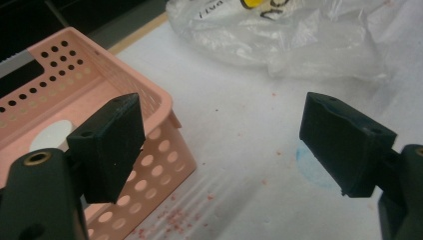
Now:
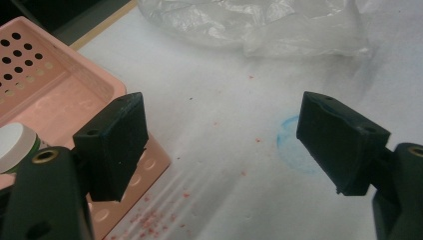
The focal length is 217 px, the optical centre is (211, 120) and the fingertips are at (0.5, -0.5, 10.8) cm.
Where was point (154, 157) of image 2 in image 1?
[183, 161]
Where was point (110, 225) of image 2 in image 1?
[140, 218]
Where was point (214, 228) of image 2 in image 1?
[236, 229]
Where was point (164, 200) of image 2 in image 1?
[189, 200]
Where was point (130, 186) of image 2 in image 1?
[160, 185]
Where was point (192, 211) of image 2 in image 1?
[215, 212]
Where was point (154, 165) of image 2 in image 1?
[183, 168]
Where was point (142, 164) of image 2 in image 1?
[173, 166]
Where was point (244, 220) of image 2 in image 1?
[264, 224]
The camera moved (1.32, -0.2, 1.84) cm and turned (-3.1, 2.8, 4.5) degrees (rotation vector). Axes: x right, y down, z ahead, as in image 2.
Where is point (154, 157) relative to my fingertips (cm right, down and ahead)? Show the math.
In image 1: (183, 161)
Lens distortion: small
With the camera's turn undone = (183, 161) rotated by (3.1, -2.8, -4.5) degrees = (175, 152)
Parallax in x = 175 - 154 = 21 px
Pixels from centre = 175 - 211 = -36 px
Depth = (focal length · move right - pixels from centre · move ahead) / parallax = (217 · 1.32 - (-36) · 1.84) / 21 = (286.44 - (-66.24)) / 21 = 352.68 / 21 = 16.8 cm
Right of the camera = (x - centre x) · depth / focal length = (154 - 211) · 16.8 / 217 = -4.4 cm
Down from the camera = (y - centre y) · depth / focal length = (157 - 120) · 16.8 / 217 = 2.9 cm
From the fingertips = (right, down, depth) - fingertips = (-4.4, 2.9, 16.8) - (0.5, -0.5, 10.8) = (-4.9, 3.4, 6.0) cm
Between the fingers? no
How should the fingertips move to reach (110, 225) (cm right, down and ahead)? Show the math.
In image 1: (140, 218)
Lens distortion: small
With the camera's turn undone = (140, 218) rotated by (3.1, -2.8, -4.5) degrees = (137, 211)
Parallax in x = 137 - 110 = 27 px
Pixels from centre = 137 - 211 = -74 px
Depth = (focal length · move right - pixels from centre · move ahead) / parallax = (217 · 1.32 - (-74) · 1.84) / 27 = (286.44 - (-136.16)) / 27 = 422.6 / 27 = 15.7 cm
Right of the camera = (x - centre x) · depth / focal length = (110 - 211) · 15.7 / 217 = -7.3 cm
Down from the camera = (y - centre y) · depth / focal length = (225 - 120) · 15.7 / 217 = 7.6 cm
From the fingertips = (right, down, depth) - fingertips = (-7.3, 7.6, 15.7) - (0.5, -0.5, 10.8) = (-7.8, 8.1, 4.9) cm
Between the fingers? no
